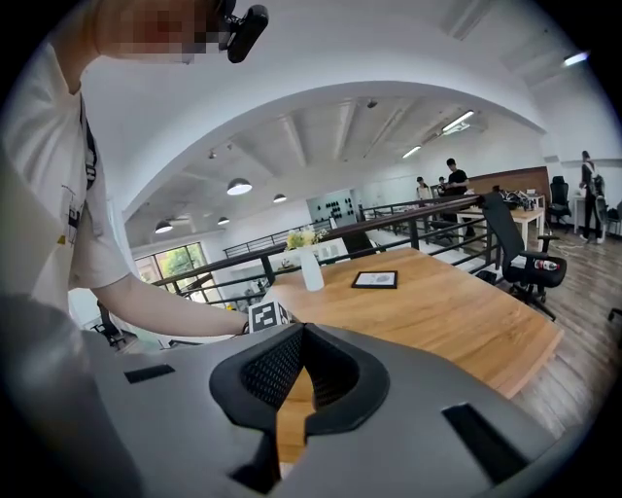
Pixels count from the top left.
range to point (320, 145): 451.1 centimetres
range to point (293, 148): 431.2 centimetres
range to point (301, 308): 63.2 centimetres
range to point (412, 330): 34.7 centimetres
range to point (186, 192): 401.9 centimetres
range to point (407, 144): 463.8 centimetres
